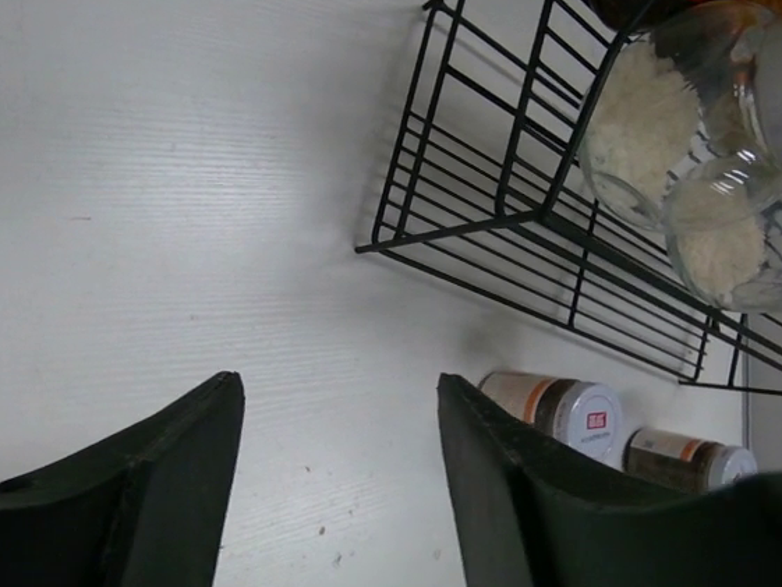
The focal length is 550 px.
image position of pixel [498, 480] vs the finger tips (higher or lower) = Lower
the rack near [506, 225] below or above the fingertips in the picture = Above
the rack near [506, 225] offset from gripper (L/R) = Right 7.8 cm
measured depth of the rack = 26.6 cm
